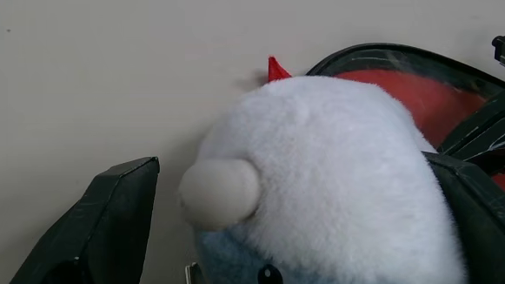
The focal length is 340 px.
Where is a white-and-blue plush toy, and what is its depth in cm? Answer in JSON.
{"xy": [328, 194], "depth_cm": 6.6}
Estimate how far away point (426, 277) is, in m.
0.07
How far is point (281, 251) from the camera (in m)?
0.07
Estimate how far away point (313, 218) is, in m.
0.07
